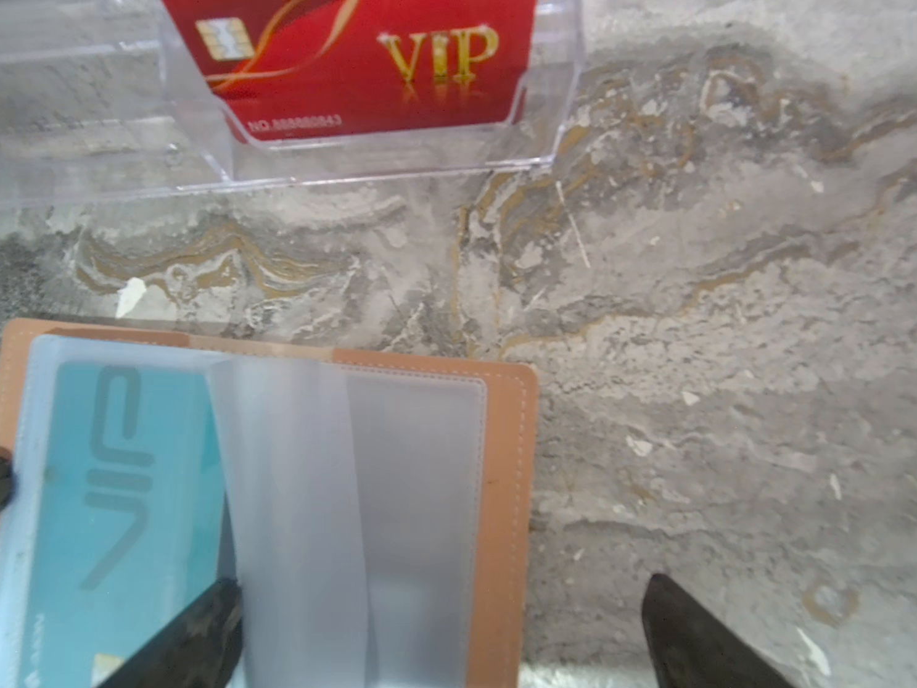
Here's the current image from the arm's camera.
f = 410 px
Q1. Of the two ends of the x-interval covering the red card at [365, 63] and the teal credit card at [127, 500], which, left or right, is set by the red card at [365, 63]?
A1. right

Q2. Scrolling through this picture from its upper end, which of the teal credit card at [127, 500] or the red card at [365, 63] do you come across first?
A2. the red card

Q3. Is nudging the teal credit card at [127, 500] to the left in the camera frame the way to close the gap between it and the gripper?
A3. no

